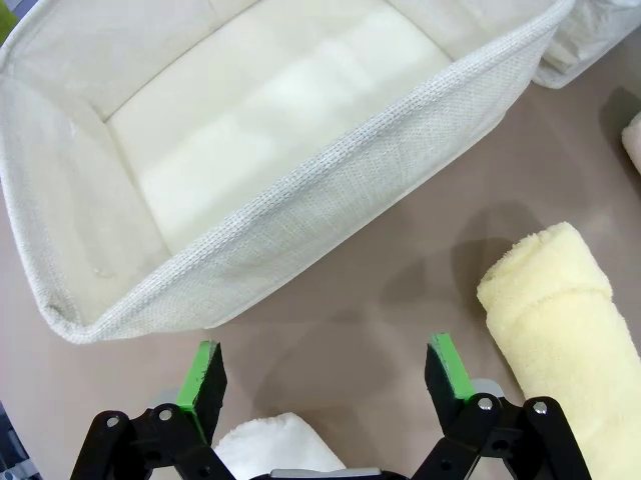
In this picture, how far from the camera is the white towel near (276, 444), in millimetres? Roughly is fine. 228
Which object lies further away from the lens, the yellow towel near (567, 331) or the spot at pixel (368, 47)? spot at pixel (368, 47)
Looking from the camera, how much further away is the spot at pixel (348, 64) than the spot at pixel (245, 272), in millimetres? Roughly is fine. 103
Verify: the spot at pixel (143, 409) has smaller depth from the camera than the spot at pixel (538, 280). no
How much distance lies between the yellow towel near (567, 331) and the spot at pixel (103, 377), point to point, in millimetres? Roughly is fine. 333
